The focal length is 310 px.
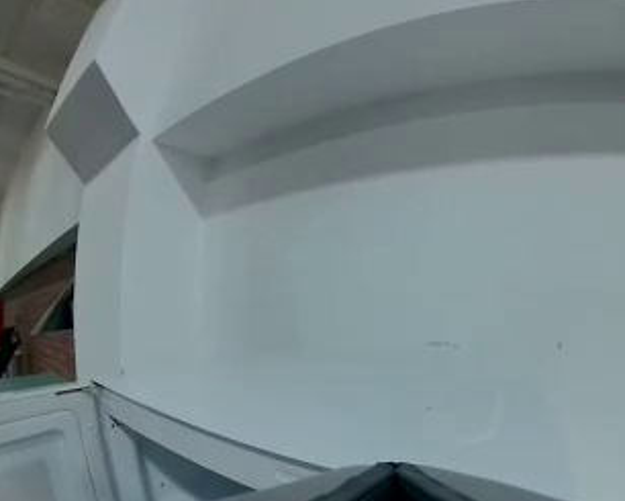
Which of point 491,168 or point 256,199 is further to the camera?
point 256,199

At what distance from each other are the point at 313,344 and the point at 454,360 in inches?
10.13

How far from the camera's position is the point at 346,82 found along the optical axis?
20.45 inches

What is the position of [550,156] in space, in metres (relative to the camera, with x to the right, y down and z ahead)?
(0.341, -0.159, 0.372)

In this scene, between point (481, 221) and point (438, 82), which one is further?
point (438, 82)

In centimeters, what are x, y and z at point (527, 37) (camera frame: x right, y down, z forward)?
(27.6, -32.2, 33.8)

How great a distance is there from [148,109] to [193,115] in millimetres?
170

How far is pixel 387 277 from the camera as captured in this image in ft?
1.61

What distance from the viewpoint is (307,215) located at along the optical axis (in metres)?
0.61

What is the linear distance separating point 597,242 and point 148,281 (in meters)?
0.84

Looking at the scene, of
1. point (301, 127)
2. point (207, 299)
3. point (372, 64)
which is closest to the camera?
point (372, 64)

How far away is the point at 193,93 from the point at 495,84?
0.57 metres

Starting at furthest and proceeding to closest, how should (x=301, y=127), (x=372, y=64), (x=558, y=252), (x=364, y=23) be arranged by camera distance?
(x=301, y=127)
(x=372, y=64)
(x=364, y=23)
(x=558, y=252)

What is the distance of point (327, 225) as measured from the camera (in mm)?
578

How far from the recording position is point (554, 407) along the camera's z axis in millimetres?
299

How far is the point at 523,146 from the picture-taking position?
398 millimetres

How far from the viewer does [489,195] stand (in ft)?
1.37

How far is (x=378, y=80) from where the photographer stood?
505mm

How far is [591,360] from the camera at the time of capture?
0.28 metres

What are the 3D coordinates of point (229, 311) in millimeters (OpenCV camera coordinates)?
(-187, 131, 696)

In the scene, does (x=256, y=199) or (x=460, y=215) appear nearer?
(x=460, y=215)

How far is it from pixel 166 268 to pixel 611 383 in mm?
871

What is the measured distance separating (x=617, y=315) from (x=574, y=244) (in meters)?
0.12
